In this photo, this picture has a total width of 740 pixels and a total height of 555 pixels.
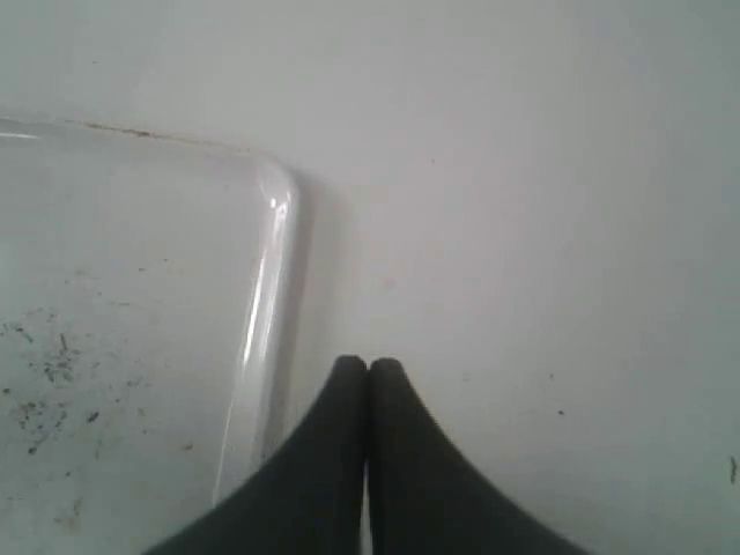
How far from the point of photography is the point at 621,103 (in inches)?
14.61

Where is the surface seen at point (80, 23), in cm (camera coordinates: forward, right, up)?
(32.2, -16.1, 12.8)

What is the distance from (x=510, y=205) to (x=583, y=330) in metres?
0.081

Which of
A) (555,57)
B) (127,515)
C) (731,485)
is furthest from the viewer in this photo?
(555,57)

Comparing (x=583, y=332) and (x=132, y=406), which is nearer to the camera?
(x=132, y=406)

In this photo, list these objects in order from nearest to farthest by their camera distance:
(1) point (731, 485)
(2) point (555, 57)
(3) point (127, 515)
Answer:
(3) point (127, 515) → (1) point (731, 485) → (2) point (555, 57)

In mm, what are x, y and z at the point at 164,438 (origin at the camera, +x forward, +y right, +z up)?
(267, -95, -87)

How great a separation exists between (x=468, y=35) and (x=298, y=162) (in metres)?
0.144

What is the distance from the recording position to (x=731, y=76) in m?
0.394

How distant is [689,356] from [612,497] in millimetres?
93

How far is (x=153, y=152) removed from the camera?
30.6 centimetres

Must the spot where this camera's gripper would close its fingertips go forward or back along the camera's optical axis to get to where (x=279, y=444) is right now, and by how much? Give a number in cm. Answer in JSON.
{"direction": "forward", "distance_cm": 15.6}

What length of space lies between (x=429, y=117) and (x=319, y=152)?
72mm

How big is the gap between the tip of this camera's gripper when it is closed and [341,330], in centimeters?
17.8

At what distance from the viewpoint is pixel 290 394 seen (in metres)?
0.284

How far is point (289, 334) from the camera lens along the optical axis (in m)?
0.292

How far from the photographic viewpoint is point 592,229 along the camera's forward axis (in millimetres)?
340

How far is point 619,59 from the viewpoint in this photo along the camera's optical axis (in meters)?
0.382

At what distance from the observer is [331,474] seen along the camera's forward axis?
0.075 metres

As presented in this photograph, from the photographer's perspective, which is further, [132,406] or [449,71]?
[449,71]

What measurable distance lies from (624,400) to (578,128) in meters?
0.165

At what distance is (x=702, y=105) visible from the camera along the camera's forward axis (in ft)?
1.254

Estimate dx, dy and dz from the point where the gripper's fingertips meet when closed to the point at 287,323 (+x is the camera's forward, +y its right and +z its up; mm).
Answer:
(174, -41, -5)

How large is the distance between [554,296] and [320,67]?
191mm

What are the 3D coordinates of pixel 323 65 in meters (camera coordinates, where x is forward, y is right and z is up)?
(0.342, -0.027, 0.112)

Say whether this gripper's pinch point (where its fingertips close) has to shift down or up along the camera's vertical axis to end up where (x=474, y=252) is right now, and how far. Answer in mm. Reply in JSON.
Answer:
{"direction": "up", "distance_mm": 32}

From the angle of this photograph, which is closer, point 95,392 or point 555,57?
point 95,392
